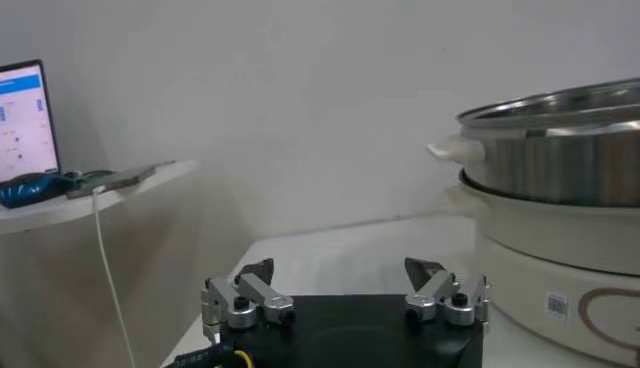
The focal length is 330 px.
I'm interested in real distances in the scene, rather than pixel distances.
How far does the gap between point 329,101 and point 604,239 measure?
1.693 ft

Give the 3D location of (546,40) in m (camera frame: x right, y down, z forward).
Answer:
(0.411, -0.269, 0.598)

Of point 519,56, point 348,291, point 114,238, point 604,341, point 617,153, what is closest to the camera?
point 617,153

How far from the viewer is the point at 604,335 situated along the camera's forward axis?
0.262 metres

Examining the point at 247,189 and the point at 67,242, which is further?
the point at 67,242

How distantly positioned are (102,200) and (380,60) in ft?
1.715

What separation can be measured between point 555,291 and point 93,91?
889mm

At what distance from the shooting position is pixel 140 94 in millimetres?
711

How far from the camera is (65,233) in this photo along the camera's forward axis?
31.80 inches

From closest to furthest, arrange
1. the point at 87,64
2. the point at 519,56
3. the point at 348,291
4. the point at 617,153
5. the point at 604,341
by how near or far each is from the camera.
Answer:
the point at 617,153 → the point at 604,341 → the point at 348,291 → the point at 519,56 → the point at 87,64

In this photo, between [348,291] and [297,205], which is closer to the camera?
[348,291]

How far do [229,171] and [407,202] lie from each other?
15.57 inches

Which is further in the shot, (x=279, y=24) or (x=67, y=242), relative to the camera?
(x=67, y=242)

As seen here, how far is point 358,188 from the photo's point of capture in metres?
0.709

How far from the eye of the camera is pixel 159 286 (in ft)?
2.686

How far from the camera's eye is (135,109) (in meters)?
0.720

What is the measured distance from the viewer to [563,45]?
597 millimetres

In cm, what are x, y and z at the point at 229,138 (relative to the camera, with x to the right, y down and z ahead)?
(-20.3, -10.5, 71.2)

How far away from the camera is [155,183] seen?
0.481 m

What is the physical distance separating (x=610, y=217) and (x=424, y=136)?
446 mm

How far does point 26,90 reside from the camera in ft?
2.168

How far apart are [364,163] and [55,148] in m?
0.639

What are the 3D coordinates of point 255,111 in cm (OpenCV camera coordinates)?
(-14.3, -15.9, 69.3)
